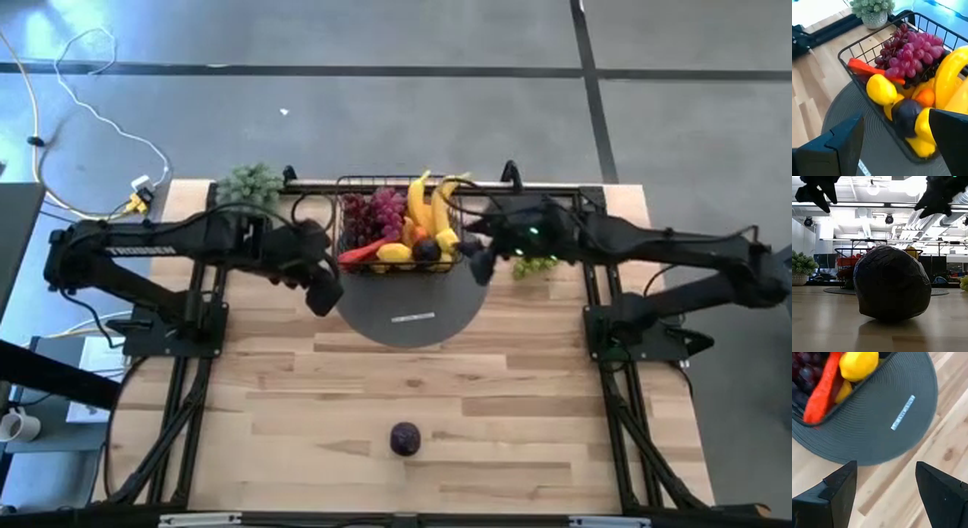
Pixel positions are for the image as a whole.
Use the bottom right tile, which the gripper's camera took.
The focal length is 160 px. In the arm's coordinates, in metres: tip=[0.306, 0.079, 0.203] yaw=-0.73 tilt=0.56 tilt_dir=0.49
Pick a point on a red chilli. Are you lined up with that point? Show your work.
Red chilli: pixel (823, 388)
Spot straight below the gripper: (858, 469)
Gap right in the image ≈ -0.062 m
Gap up in the image ≈ 0.115 m
Image right, in the arm's axes = (cos(yaw), sin(yaw)) = (cos(-0.73), sin(-0.73)) = (0.745, -0.667)
Image up, in the arm's axes = (-sin(yaw), cos(yaw)) = (0.667, 0.745)
Move = gap right × image right + gap up × image up = -0.062 × (0.745, -0.667) + 0.115 × (0.667, 0.745) = (0.031, 0.127) m
Target = tip + move = (0.306, 0.079) + (0.031, 0.127) = (0.337, 0.206) m
Length of the move = √(0.031² + 0.127²) = 0.131 m
Lined up (within 0.02 m)? 0.131 ≥ 0.02, so no
